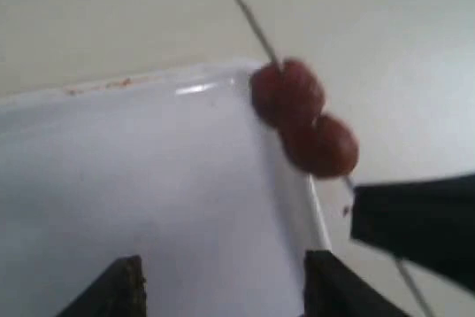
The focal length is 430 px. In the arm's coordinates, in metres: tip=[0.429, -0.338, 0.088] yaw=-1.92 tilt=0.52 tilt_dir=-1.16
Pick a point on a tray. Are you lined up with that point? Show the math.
Tray: pixel (157, 166)
Where the gripper would land: (138, 231)
Gap right in the image ≈ 0.009 m
Gap up in the image ≈ 0.032 m
Image right, in the arm's axes = (cos(yaw), sin(yaw)) = (cos(-1.92), sin(-1.92)) = (-0.342, -0.940)
Image up, in the arm's axes = (-sin(yaw), cos(yaw)) = (0.940, -0.342)
Move = gap right × image right + gap up × image up = 0.009 × (-0.342, -0.940) + 0.032 × (0.940, -0.342) = (0.027, -0.019) m
Goal = tip + move = (0.429, -0.338) + (0.027, -0.019) = (0.456, -0.357) m
Length of the move = √(0.027² + (-0.019)²) = 0.033 m
Lined up (within 0.02 m)? 0.033 ≥ 0.02, so no
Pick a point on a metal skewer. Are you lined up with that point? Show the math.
Metal skewer: pixel (258, 32)
Where the gripper would land: (138, 231)
Gap right in the image ≈ 0.070 m
Gap up in the image ≈ 0.109 m
Image right, in the arm's axes = (cos(yaw), sin(yaw)) = (cos(-1.92), sin(-1.92)) = (-0.342, -0.940)
Image up, in the arm's axes = (-sin(yaw), cos(yaw)) = (0.940, -0.342)
Move = gap right × image right + gap up × image up = 0.070 × (-0.342, -0.940) + 0.109 × (0.940, -0.342) = (0.079, -0.103) m
Goal = tip + move = (0.429, -0.338) + (0.079, -0.103) = (0.508, -0.441) m
Length of the move = √(0.079² + (-0.103)²) = 0.130 m
Lined up (within 0.02 m)? 0.130 ≥ 0.02, so no
